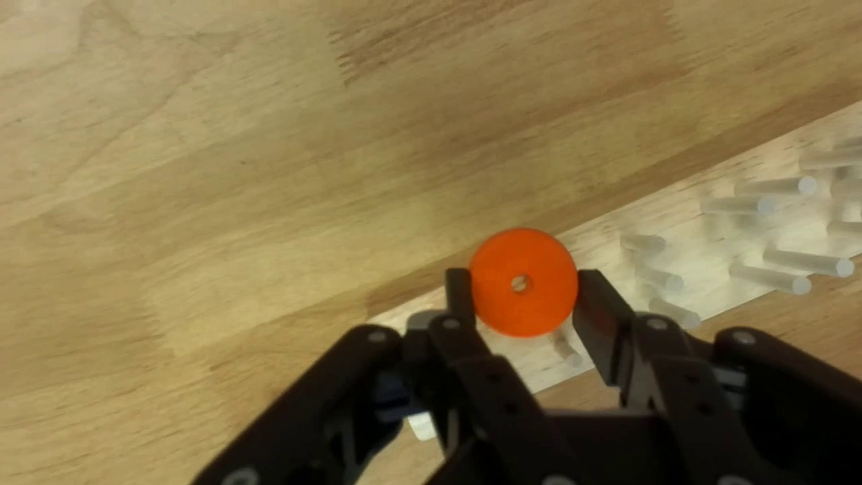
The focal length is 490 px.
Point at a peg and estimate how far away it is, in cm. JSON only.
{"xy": [800, 186], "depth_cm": 16.7}
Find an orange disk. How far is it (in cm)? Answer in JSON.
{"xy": [522, 265], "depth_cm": 16.0}
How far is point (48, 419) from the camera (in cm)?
21.0
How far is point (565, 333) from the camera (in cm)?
20.4
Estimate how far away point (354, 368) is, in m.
0.106
